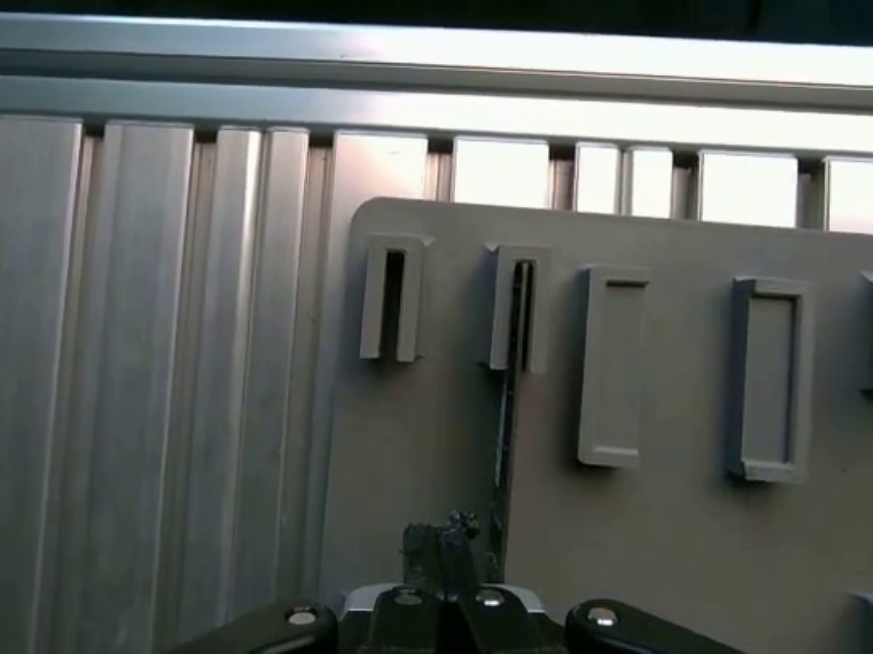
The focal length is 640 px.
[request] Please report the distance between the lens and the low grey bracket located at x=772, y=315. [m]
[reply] I'd say 0.184 m.
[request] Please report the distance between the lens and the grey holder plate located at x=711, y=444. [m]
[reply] I'd say 0.192 m.
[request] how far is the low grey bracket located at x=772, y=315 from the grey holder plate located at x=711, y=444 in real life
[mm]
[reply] About 43 mm.
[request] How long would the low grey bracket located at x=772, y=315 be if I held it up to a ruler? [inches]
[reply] It's about 2.3 in long.
